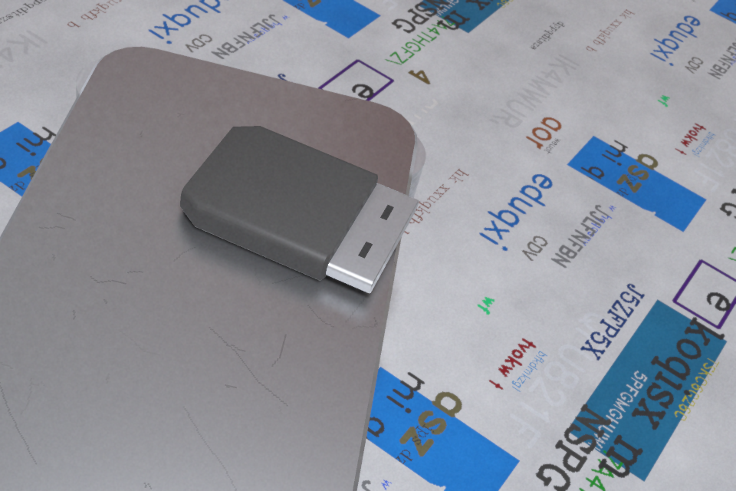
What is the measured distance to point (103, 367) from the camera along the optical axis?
235 millimetres

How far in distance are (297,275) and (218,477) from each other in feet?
0.195

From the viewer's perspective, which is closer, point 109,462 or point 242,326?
point 109,462

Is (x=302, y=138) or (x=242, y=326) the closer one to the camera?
(x=242, y=326)

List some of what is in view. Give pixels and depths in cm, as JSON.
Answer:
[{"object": "plug", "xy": [297, 206], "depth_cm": 26.7}]

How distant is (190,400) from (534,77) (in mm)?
434

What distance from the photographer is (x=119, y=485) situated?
0.709 feet

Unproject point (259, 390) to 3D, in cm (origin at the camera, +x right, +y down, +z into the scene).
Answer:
(-2.4, 3.2, 23.8)

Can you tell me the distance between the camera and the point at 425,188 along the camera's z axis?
1.779 ft

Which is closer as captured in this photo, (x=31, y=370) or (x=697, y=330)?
(x=31, y=370)

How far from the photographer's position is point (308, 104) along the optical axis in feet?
1.012

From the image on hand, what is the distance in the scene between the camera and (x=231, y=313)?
251mm

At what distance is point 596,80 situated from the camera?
63.5cm

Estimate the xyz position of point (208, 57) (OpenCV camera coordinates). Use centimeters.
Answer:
(-8.5, -10.0, 58.0)

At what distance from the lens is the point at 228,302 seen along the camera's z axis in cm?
25.3

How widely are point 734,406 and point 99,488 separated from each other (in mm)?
345

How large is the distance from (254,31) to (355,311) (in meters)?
0.375

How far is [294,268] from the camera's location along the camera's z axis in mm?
262
